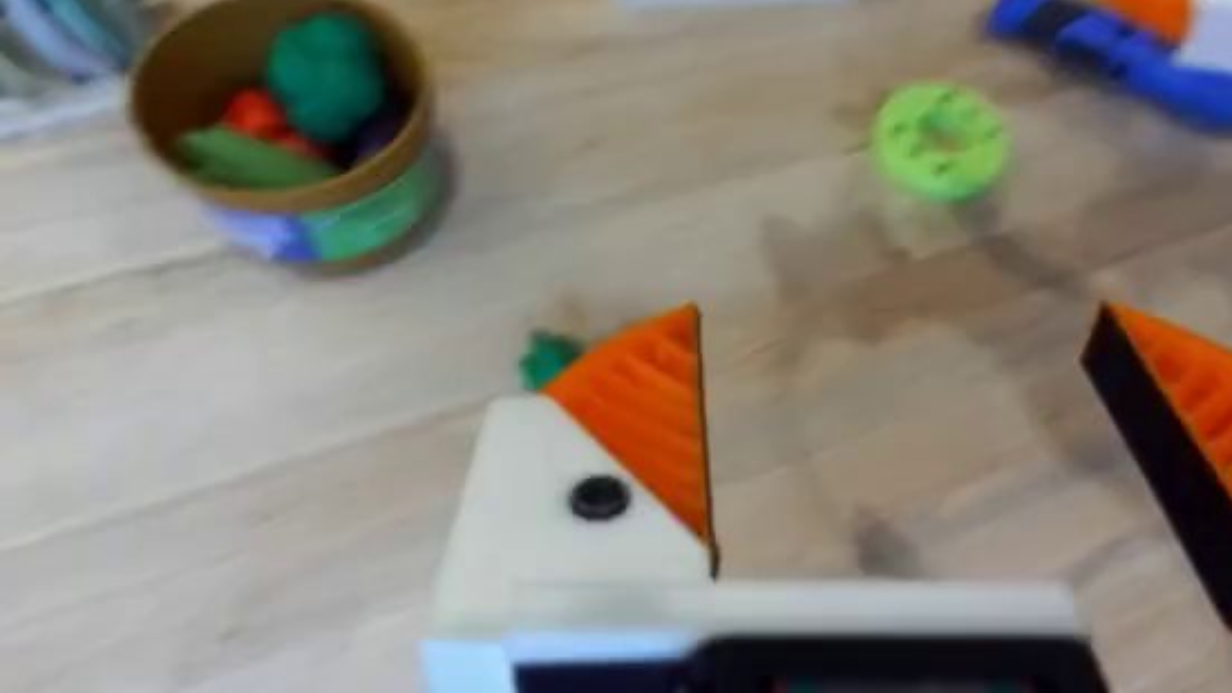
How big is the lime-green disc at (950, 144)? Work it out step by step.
Actual size ≈ 8.9 cm
Edge pixels: (875, 144), (1007, 144)
Size in pixels = 1007 - 875 = 132 px
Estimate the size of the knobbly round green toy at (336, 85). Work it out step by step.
Actual size ≈ 6.0 cm
Edge pixels: (297, 24), (359, 122)
Size in pixels = sqrt((359 - 297)^2 + (122 - 24)^2) = 116 px
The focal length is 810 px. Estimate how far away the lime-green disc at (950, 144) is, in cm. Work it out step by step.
Distance = focal length * actual size / size in pixels = 810 * 8.9 / 132 = 54.6 cm
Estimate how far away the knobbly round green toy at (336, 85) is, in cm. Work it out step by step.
Distance = focal length * actual size / size in pixels = 810 * 6.0 / 116 = 41.9 cm
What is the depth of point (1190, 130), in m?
0.594
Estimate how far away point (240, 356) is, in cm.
43.7
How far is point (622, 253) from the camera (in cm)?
49.2
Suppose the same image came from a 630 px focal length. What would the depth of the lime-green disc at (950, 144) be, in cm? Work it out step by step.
Distance = focal length * actual size / size in pixels = 630 * 8.9 / 132 = 42.5 cm
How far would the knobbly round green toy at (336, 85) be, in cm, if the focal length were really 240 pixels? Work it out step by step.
Distance = focal length * actual size / size in pixels = 240 * 6.0 / 116 = 12.4 cm
